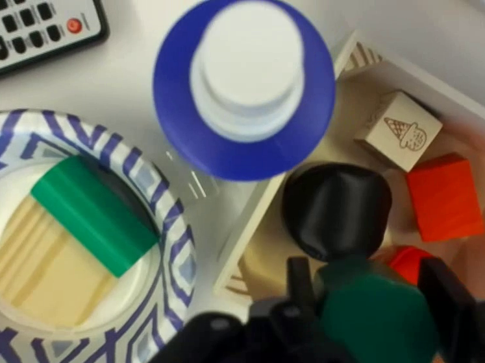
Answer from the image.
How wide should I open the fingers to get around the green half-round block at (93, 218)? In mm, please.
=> Best guess: 30 millimetres.
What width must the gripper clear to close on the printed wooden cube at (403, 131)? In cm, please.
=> Best guess: 3.2 centimetres.
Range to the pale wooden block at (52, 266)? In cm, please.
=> It's roughly 26.5 centimetres from the lens.
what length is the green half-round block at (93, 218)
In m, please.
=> Approximately 0.061 metres.
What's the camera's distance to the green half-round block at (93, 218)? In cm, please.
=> I'd say 23.9 centimetres.
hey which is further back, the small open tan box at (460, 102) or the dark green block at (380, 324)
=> The small open tan box is farther.
